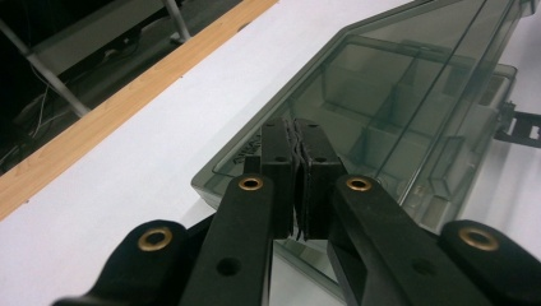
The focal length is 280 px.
Which one is closer up, the spot at pixel column 296, row 14 or the spot at pixel column 277, row 101?
The spot at pixel column 277, row 101
Could you check which is nearer to the camera, the spot at pixel column 160, row 109 or the spot at pixel column 278, row 233?
The spot at pixel column 278, row 233
Could you tell me how far apart the spot at pixel column 296, row 14 and the spot at pixel column 160, row 109 really are? Roughly is fine.
23cm
Which is further into the scene, the spot at pixel column 189, row 13 or the spot at pixel column 232, row 162?
The spot at pixel column 189, row 13
is the spot at pixel column 18, row 134 closer than 200cm to the camera
Yes or no?
Yes
Distance from the spot at pixel column 232, row 162 to the spot at pixel column 189, row 13? Roughly is fine.
226cm
